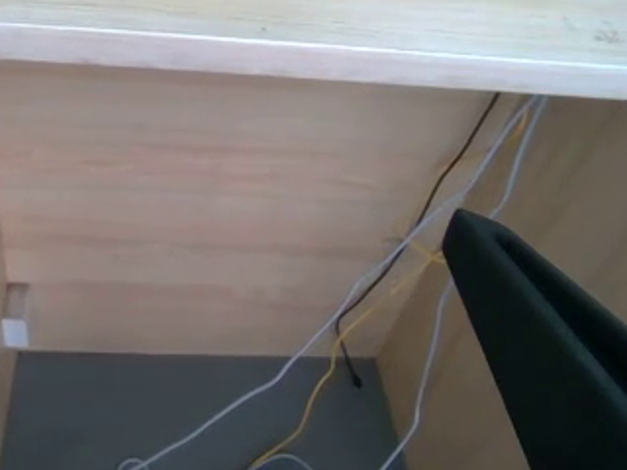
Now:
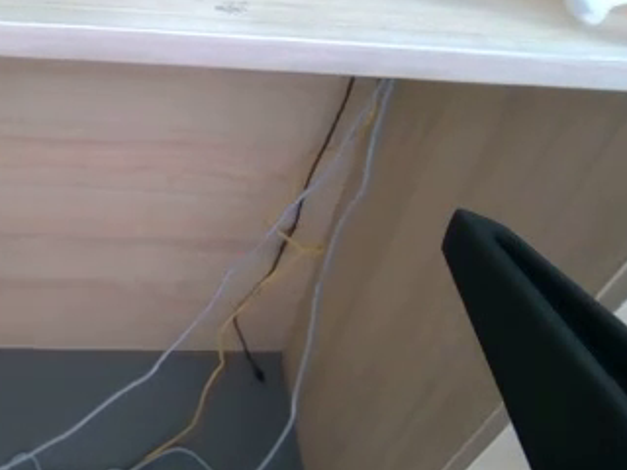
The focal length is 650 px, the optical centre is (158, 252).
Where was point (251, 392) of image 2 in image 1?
[353, 399]
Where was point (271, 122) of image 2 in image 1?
[409, 132]
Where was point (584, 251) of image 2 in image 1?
out of view
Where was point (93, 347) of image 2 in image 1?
[189, 352]
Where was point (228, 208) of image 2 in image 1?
[350, 216]
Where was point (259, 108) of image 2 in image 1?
[400, 118]
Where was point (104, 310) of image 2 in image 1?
[208, 316]
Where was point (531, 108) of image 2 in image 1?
out of view
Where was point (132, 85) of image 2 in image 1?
[279, 94]
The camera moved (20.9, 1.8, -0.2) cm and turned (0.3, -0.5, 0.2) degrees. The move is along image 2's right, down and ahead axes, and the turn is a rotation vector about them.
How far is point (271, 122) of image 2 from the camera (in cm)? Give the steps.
In image 1: (409, 132)
Lens distortion: small
Without the rotation = (409, 132) rotated by (-0.3, 0.5, -0.2) degrees = (415, 134)
Disparity in x = 415 - 271 = 144 px
Pixels from centre = 415 - 158 = 257 px
Depth = (focal length · move right - pixels from centre · move ahead) / disparity = (650 · 20.9 - 257 · (-0.2)) / 144 = (13585 - (-51.4)) / 144 = 13636.4 / 144 = 94.7 cm
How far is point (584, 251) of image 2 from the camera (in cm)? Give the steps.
In image 1: out of view, so can't triangulate
Depth by eye ≈ 53.7 cm
